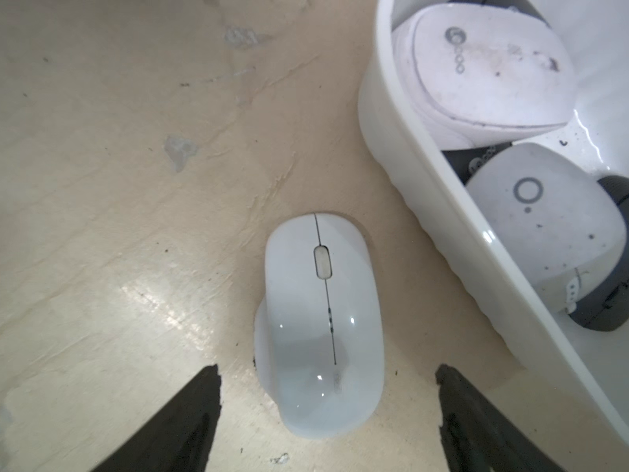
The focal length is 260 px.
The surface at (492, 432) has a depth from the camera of 6.3 cm.
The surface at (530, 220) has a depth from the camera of 11.4 cm.
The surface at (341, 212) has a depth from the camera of 16.0 cm.
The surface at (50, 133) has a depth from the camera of 13.9 cm.
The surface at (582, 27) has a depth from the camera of 15.2 cm.
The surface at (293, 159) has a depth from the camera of 15.6 cm.
